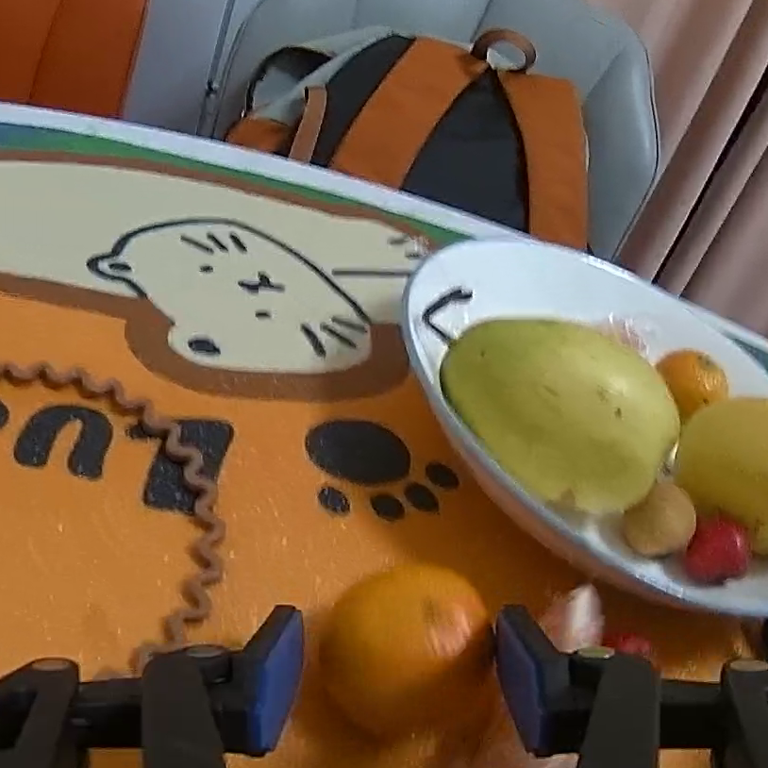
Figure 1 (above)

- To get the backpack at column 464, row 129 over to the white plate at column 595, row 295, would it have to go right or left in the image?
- Right.
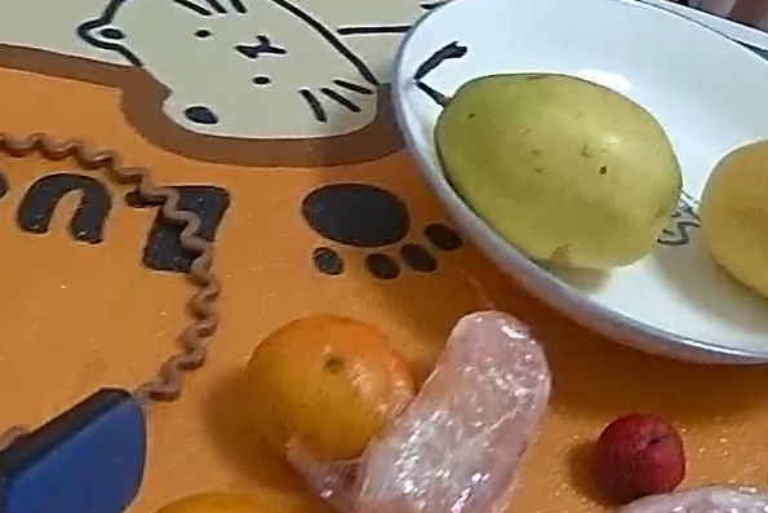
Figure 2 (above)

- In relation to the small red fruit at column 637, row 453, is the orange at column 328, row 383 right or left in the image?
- Left.
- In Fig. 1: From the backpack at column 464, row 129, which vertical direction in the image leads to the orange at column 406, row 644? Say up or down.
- Down.
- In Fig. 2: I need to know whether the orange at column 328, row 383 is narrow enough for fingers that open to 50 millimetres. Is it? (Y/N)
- Y.
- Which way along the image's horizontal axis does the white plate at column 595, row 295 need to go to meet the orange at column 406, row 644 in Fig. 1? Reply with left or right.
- Left.
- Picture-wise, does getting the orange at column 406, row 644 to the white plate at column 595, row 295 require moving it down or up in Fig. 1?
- Up.
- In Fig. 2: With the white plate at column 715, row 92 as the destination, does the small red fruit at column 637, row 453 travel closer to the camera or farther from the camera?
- Farther.
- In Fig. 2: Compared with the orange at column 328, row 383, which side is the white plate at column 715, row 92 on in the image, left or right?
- Right.
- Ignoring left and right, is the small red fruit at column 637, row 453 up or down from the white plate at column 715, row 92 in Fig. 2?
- Down.
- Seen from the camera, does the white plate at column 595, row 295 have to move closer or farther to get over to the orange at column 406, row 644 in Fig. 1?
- Closer.
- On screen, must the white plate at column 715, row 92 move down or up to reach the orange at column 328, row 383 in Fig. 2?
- Down.
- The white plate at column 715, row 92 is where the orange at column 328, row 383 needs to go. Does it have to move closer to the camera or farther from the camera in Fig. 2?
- Farther.
